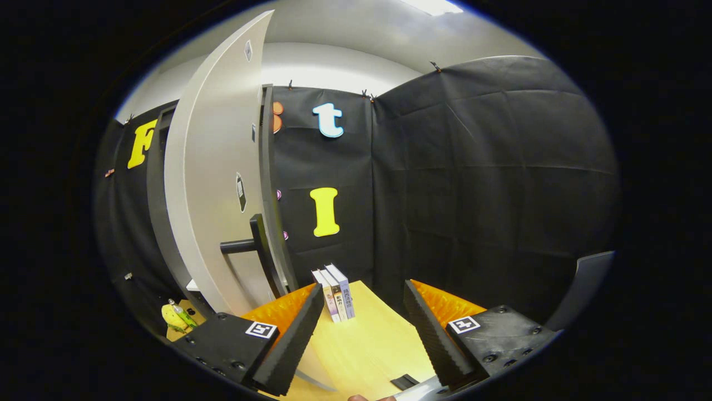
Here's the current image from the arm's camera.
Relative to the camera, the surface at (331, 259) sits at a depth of 1029 mm.
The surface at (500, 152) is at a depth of 488 mm.
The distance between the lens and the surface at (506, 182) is 497 mm.
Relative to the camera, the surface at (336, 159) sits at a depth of 976 mm.
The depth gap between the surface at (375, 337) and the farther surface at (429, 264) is 329 mm.
